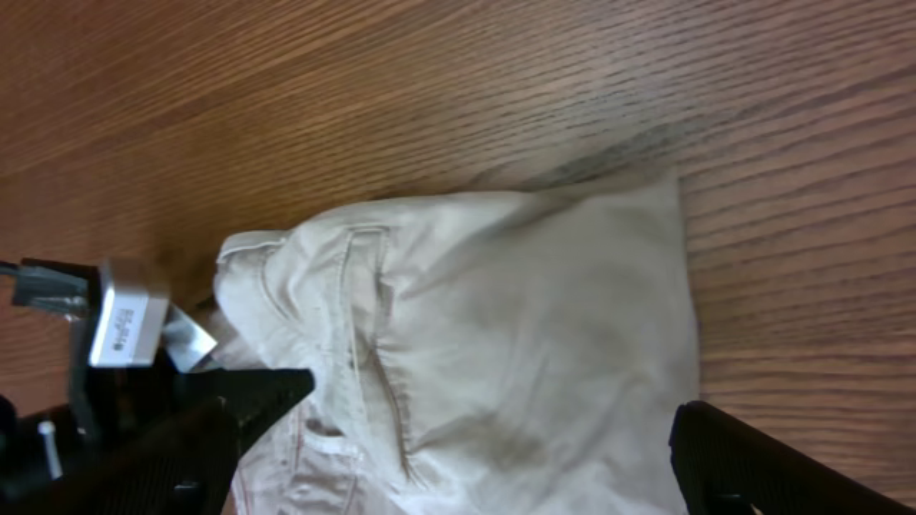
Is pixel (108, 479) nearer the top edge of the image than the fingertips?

No.

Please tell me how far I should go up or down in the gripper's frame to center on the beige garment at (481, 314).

The up/down offset of the beige garment at (481, 314) from the tool axis, in the tool frame, is 6.3 cm down.

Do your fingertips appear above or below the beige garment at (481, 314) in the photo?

The fingertips appear below the beige garment at (481, 314) in the photo.

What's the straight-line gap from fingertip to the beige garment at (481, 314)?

The distance separating the beige garment at (481, 314) from the fingertips is 16.0 cm.

